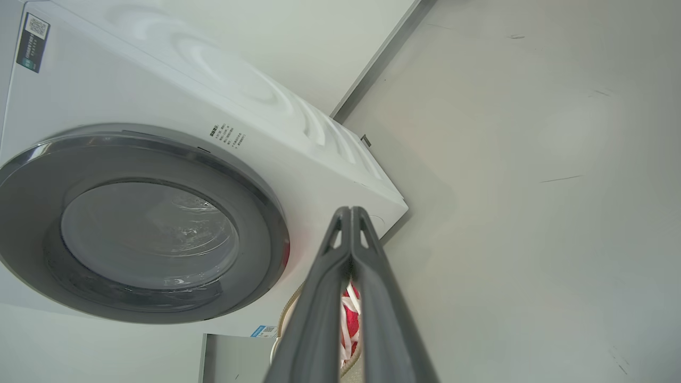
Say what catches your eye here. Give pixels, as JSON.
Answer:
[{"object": "plain white wall", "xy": [346, 32]}]

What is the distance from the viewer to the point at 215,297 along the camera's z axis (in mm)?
512
